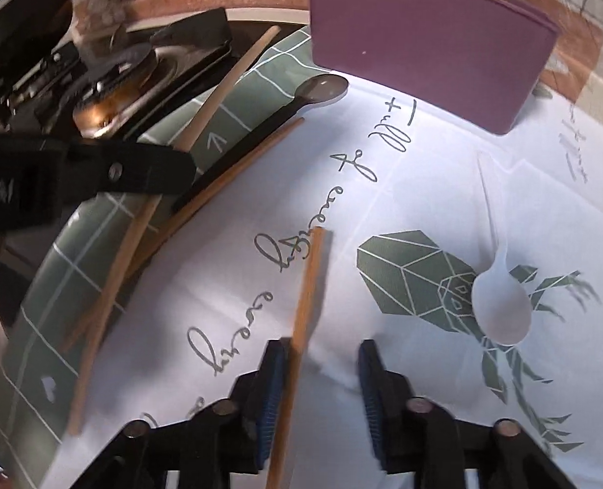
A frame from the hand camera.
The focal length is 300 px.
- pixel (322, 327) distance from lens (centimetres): 13.0
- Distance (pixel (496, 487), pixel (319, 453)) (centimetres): 8.0
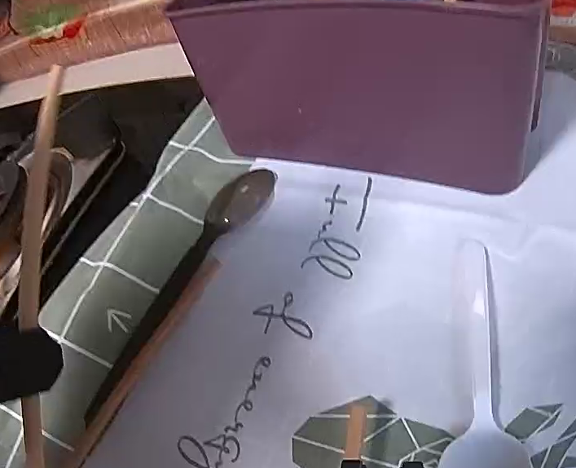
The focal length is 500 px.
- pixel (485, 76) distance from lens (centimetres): 19.1
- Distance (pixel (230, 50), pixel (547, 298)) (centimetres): 19.3
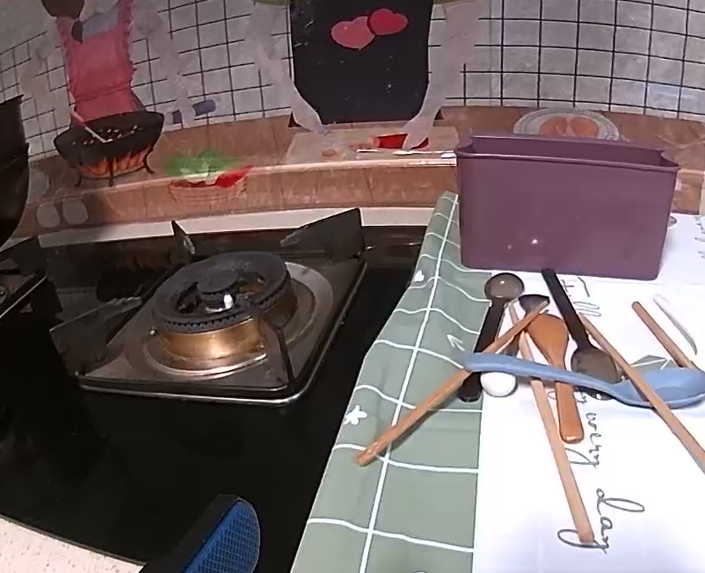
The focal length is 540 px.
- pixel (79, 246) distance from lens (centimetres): 69.3
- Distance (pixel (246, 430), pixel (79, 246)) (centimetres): 51.3
